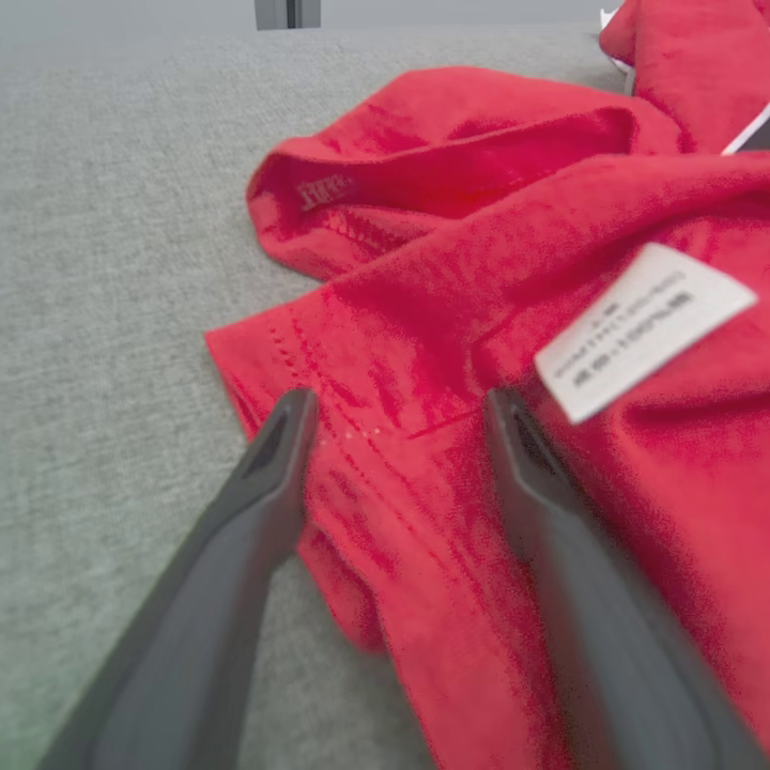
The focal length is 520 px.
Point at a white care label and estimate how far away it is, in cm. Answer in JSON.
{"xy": [643, 327], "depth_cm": 7.9}
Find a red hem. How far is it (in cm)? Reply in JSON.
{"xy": [375, 471], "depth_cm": 9.5}
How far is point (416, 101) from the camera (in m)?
0.127
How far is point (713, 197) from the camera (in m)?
0.086
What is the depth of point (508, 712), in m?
0.074
